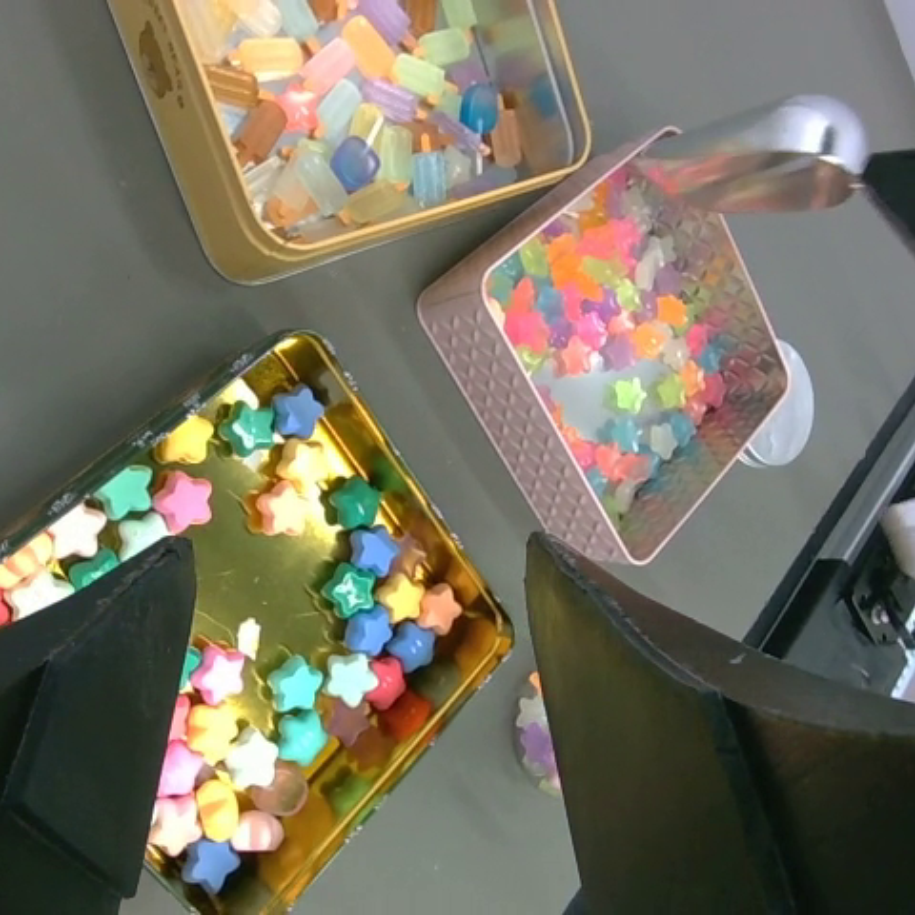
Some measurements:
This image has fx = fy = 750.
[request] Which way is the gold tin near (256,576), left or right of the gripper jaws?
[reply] Confirmed: left.
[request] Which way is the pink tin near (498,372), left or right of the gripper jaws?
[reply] Confirmed: right.
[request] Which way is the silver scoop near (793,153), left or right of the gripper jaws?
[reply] Confirmed: right.
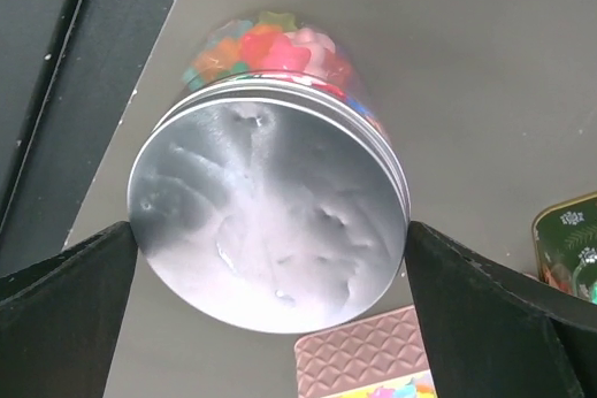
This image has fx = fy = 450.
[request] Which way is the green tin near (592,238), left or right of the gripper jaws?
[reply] Confirmed: right.
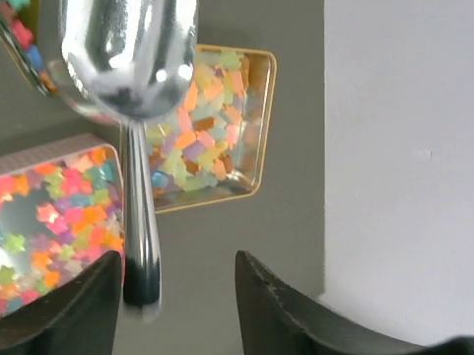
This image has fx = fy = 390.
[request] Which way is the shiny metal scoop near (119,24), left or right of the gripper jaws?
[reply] Confirmed: left.
